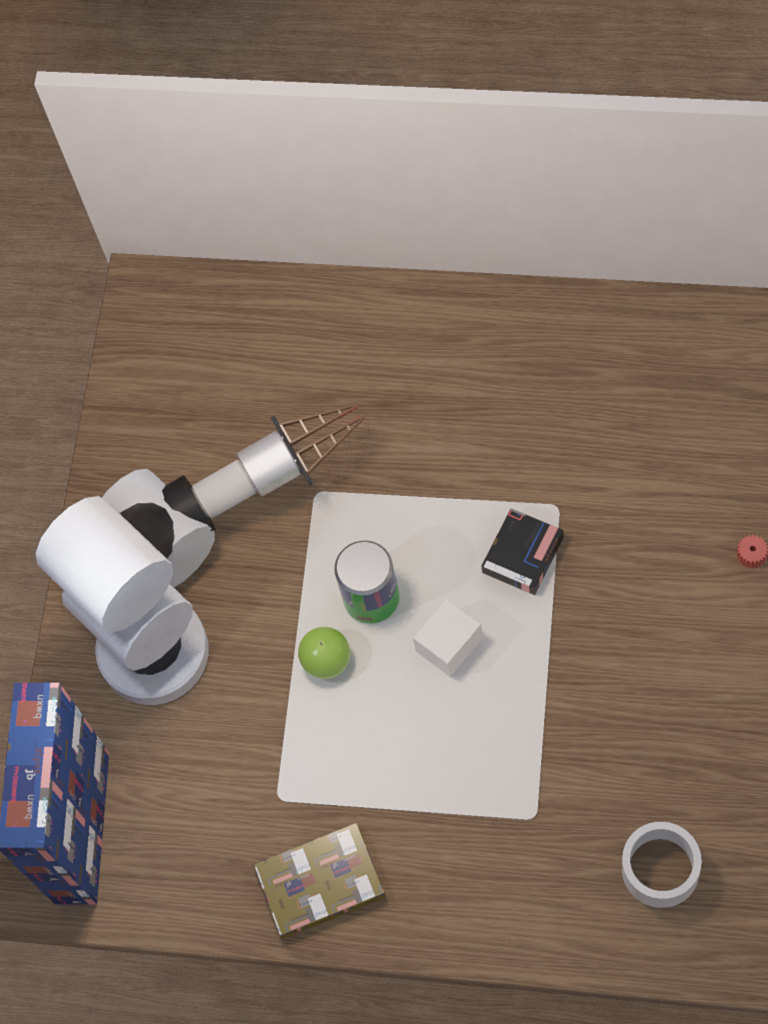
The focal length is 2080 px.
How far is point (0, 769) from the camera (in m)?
3.640
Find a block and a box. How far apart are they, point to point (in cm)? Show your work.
Block: at (448, 637), depth ≈ 262.6 cm
Box: at (319, 881), depth ≈ 254.8 cm
Offset in the image plane ≈ 33.5 cm
Depth offset = 262.6 - 254.8 = 7.8 cm
Total distance = √(offset in the image plane² + depth offset²) = √(33.5² + 7.8²) = 34.4 cm
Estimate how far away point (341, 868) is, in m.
2.552
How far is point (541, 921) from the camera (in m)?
2.526
